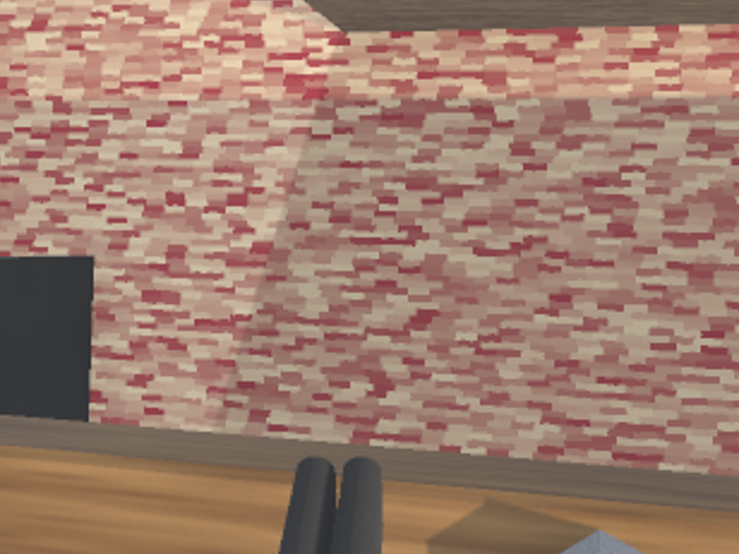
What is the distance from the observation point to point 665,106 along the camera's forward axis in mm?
972

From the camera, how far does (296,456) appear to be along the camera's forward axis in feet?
0.610

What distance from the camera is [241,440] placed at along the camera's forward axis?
20.0 centimetres

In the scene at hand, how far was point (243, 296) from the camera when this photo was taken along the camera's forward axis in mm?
1125

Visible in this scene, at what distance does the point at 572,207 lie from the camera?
1.007 m

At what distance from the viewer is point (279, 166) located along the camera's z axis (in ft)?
3.627
